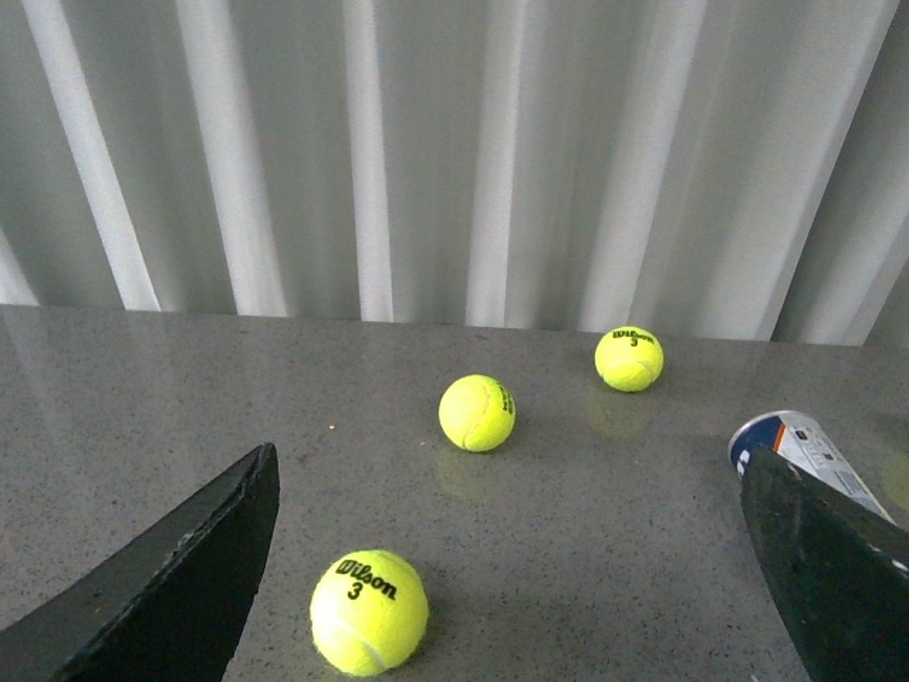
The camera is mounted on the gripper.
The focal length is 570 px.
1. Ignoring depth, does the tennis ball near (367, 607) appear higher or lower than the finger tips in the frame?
lower
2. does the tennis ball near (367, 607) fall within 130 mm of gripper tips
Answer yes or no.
no
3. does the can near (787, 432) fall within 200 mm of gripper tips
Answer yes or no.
no
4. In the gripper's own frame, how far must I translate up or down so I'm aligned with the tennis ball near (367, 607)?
down: 206 mm
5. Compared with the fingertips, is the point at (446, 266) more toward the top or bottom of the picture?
top
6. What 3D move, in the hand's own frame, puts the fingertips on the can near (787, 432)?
right: 251 mm, then down: 205 mm, then forward: 268 mm
